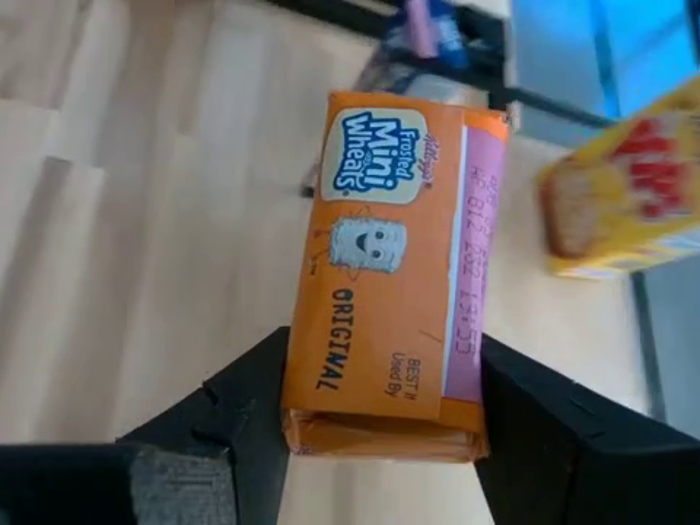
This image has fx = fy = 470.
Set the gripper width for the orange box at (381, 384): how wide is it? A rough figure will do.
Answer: I'd estimate 3 centimeters.
